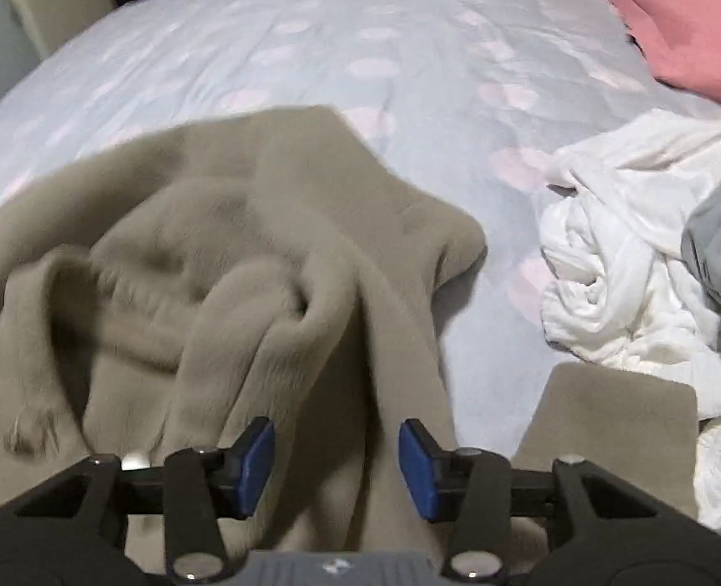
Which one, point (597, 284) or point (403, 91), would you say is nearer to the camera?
point (597, 284)

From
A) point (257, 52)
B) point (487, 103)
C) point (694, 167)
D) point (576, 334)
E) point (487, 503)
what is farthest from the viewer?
point (257, 52)

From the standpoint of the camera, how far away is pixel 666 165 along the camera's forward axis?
0.395 meters

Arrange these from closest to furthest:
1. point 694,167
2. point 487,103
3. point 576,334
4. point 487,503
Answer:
point 487,503, point 576,334, point 694,167, point 487,103

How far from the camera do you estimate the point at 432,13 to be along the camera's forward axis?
0.738 metres

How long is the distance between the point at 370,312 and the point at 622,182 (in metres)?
0.288

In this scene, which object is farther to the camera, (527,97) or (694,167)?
(527,97)

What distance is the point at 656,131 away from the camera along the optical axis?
1.360ft

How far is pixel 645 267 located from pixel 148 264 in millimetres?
327

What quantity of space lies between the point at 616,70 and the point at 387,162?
1.361 feet

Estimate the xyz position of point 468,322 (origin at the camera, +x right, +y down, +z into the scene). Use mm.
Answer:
(76, 20, 325)

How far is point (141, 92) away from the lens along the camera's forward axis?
680 mm

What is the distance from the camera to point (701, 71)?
1.632 ft

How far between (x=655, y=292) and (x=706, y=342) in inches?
2.00

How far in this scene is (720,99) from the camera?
49.7 centimetres

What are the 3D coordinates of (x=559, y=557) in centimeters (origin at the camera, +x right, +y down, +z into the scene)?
(2.8, 3.6, 5.4)

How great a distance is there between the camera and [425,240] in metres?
0.284

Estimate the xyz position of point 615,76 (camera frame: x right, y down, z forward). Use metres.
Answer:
(0.363, -0.310, 0.550)

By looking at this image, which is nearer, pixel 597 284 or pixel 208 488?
pixel 208 488

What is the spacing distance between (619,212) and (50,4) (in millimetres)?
2468

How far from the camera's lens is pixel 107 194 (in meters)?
0.331

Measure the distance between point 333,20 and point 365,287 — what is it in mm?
747

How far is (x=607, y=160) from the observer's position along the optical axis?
394mm
